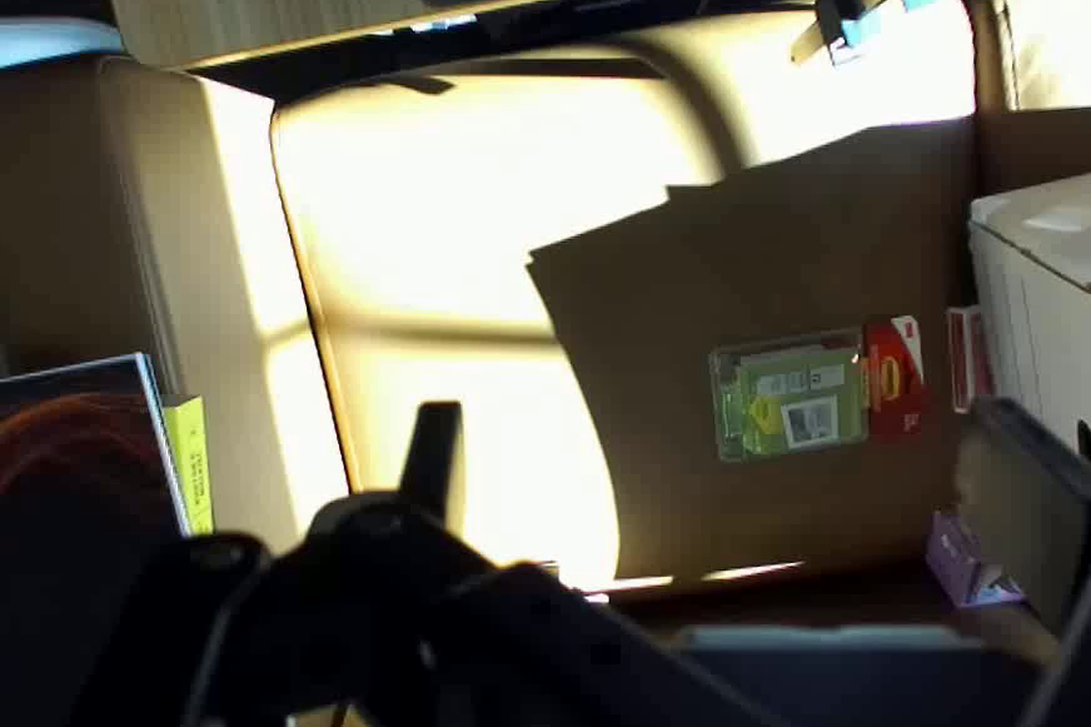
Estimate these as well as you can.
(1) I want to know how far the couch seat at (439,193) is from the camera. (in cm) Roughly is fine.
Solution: Depth: 74cm.
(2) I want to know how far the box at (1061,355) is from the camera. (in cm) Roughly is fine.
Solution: Depth: 58cm.
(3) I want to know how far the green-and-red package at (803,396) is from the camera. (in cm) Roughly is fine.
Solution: Depth: 74cm.
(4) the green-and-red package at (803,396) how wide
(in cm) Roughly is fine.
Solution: About 9cm across.
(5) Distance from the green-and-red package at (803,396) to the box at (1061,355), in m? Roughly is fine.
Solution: Estimated: 0.20m.
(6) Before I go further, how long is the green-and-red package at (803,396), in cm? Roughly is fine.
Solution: Roughly 17cm.
